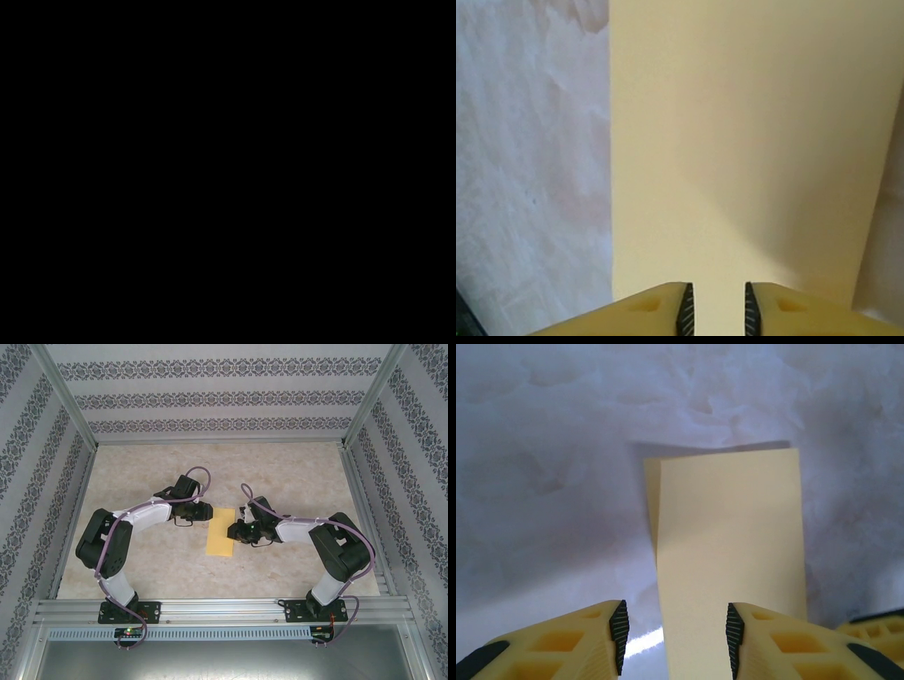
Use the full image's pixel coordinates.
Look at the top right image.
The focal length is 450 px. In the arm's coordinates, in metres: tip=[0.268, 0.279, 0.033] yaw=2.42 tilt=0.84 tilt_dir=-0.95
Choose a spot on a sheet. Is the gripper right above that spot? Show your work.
Sheet: pixel (763, 82)
Where the gripper would land: (789, 262)
Gap right in the picture ≈ -0.009 m
Gap up in the picture ≈ 0.042 m
Picture right, in the arm's axes = (cos(yaw), sin(yaw)) = (cos(2.42), sin(2.42)) = (-0.751, 0.661)
Picture up, in the arm's axes = (-sin(yaw), cos(yaw)) = (-0.661, -0.751)
Move = gap right × picture right + gap up × picture up = -0.009 × (-0.751, 0.661) + 0.042 × (-0.661, -0.751) = (-0.021, -0.037) m
Target = tip + move = (0.268, 0.279) + (-0.021, -0.037) = (0.247, 0.242) m
Distance to move = √((-0.021)² + (-0.037)²) = 0.043 m
Lined up (within 0.02 m)? 0.043 ≥ 0.02, so no
